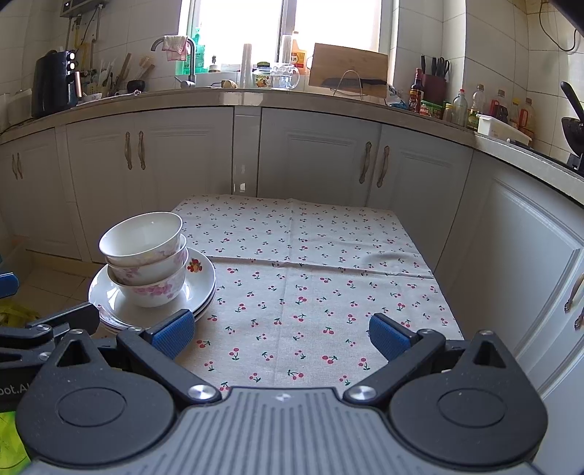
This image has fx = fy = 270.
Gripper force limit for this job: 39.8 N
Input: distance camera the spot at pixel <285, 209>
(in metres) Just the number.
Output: 0.653
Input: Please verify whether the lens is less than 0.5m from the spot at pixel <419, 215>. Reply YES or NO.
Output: NO
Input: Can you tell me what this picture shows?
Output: A robot gripper with blue-tipped fingers faces a kitchen table with a patterned cloth and a stack of bowls and plates, with cabinets and a cluttered countertop behind it.
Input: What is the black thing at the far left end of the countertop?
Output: An electric kettle
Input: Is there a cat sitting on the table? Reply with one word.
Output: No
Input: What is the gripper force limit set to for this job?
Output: The gripper force limit is set to 39.8 N.
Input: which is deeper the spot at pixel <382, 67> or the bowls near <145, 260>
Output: spot at pixel <382, 67>
